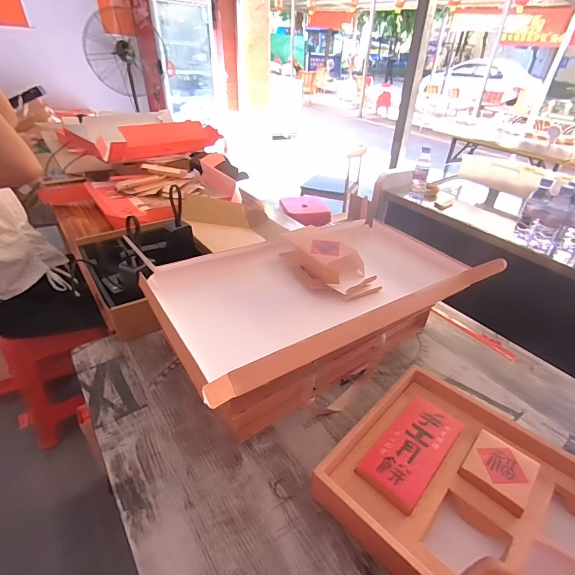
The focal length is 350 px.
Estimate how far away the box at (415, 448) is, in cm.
50.9
